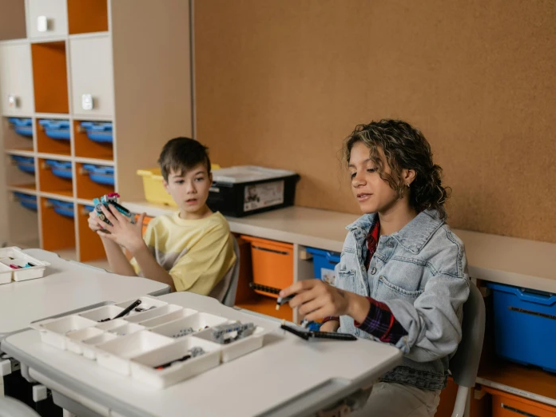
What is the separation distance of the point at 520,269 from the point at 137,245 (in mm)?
1153

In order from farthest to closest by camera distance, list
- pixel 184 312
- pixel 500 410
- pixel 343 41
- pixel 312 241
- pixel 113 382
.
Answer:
pixel 343 41, pixel 312 241, pixel 500 410, pixel 184 312, pixel 113 382

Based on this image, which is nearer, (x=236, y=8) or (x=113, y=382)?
(x=113, y=382)

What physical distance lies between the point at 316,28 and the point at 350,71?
0.27 metres

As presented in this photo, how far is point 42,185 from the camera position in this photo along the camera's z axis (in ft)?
11.0

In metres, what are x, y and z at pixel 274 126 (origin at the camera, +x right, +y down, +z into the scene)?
(-0.02, -0.40, 2.96)

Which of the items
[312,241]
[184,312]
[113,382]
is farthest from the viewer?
[312,241]

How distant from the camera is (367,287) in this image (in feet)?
4.93

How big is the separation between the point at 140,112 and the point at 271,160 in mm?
691

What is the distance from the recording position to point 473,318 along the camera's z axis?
141 cm

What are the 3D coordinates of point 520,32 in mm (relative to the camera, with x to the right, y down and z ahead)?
(870, -632, 2141)

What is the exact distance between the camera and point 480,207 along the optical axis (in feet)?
7.61

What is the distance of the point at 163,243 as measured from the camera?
6.88ft

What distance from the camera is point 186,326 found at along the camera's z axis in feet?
4.00

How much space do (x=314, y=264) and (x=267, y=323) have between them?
3.33 ft

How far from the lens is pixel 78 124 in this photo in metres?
3.07

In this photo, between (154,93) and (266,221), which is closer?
(266,221)

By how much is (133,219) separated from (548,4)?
5.21 feet

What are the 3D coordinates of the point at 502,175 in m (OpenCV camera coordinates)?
(0.85, -0.12, 2.25)

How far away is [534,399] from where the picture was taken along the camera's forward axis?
5.81 feet

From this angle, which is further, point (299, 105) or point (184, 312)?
point (299, 105)

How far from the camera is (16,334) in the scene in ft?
4.08

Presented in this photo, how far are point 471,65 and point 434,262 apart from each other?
1.16 m
